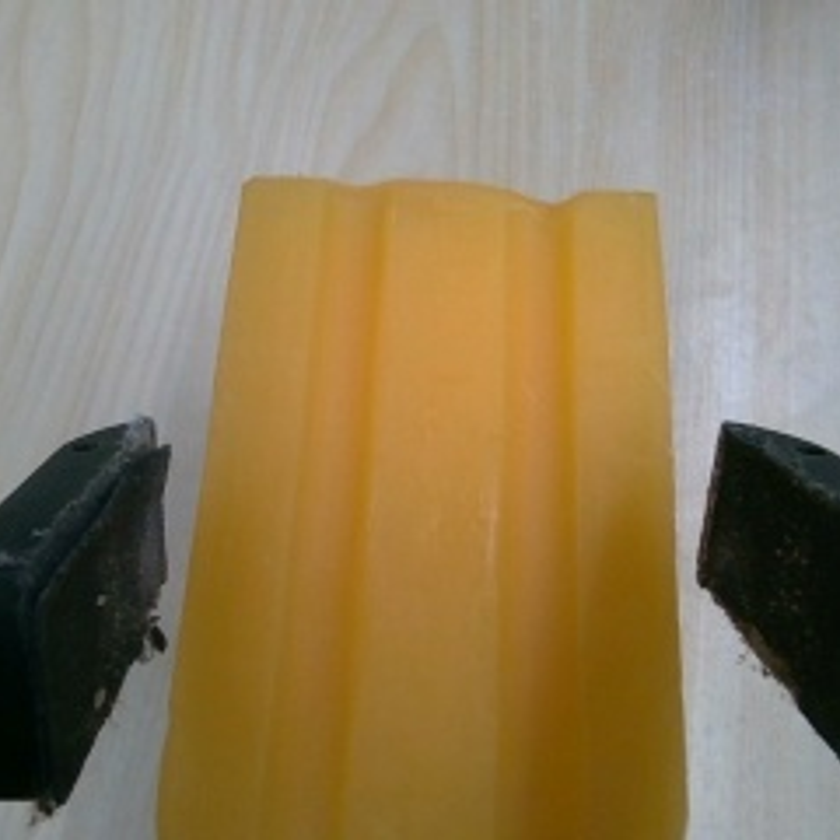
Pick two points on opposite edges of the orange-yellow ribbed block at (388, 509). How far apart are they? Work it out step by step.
Real span ≈ 6.7 cm
Endpoints: (201, 509), (670, 509)
Span in the image = 670 − 201 = 469 px
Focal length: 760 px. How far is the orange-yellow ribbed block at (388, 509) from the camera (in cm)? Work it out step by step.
Depth = focal length × real span / span in the image = 760 × 6.7 / 469 = 10.9 cm
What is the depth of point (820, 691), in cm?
7.7
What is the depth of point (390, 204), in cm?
12.5
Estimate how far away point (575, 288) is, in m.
0.120
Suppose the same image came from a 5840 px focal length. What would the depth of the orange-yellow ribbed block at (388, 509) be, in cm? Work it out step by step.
Depth = focal length × real span / span in the image = 5840 × 6.7 / 469 = 83.4 cm
